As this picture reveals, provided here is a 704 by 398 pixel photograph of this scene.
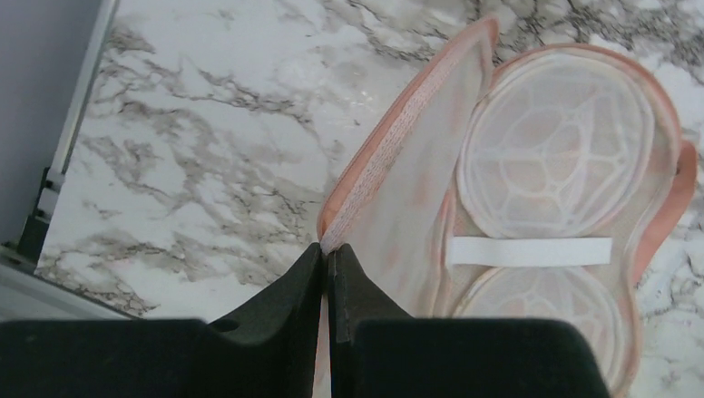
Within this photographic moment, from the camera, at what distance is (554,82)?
0.286m

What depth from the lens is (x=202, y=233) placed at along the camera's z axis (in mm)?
341

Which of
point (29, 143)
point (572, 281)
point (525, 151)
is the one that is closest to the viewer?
point (525, 151)

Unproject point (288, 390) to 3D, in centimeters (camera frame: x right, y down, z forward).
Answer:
(-0.9, 2.7, 5.4)

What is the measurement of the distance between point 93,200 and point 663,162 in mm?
468

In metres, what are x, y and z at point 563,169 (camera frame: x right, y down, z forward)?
(0.161, -0.023, 0.299)

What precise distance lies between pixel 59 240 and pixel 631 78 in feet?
1.598

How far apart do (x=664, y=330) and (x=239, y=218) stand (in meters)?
0.380

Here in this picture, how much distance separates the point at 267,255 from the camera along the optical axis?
1.123 feet

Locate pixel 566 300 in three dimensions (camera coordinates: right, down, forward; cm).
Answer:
(17.5, 8.3, 32.0)

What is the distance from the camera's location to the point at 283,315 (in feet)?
0.255

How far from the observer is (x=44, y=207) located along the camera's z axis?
36.1 centimetres

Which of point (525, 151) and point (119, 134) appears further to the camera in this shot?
point (119, 134)

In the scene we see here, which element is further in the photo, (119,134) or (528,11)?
(119,134)

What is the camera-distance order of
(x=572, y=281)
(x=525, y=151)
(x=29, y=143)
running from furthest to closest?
(x=29, y=143), (x=572, y=281), (x=525, y=151)

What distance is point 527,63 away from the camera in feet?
0.931

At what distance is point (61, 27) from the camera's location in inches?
12.63

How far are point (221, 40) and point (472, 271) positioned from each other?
10.97 inches

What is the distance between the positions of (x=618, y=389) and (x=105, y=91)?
0.508 metres

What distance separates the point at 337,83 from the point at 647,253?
0.951ft

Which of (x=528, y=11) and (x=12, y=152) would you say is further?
(x=12, y=152)

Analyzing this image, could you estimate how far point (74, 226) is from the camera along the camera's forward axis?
0.344m

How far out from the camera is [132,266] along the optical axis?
1.140ft
